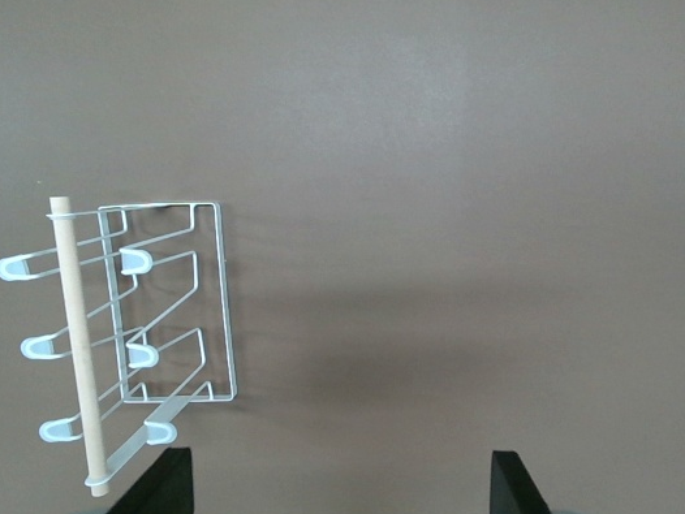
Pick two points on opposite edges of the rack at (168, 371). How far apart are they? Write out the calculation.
Real span ~ 20.1 cm
Edge pixels: (22, 351), (230, 333)
Apparent span = sqrt((230 - 22)**2 + (351 - 333)**2) = 209 px
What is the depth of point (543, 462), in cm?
58.8
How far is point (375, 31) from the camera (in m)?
0.510
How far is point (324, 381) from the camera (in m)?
0.581
